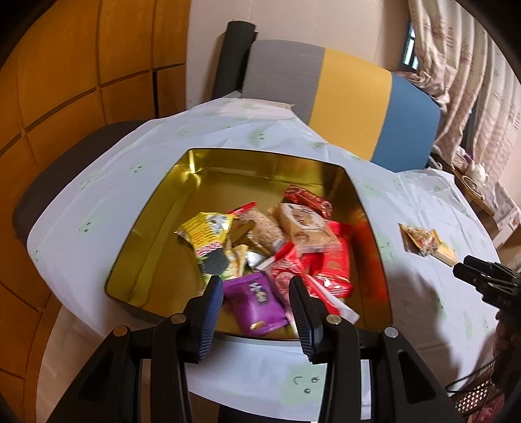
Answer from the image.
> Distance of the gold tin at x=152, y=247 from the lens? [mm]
~234 millimetres
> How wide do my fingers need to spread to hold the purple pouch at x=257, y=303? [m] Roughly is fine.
~0.04 metres
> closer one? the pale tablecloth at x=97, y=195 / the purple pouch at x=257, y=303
the purple pouch
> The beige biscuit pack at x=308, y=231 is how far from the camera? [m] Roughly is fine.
~0.22 metres
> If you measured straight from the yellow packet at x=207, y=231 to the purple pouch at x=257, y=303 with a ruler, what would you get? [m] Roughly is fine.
~0.10 metres
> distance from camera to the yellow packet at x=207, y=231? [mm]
~218 millimetres
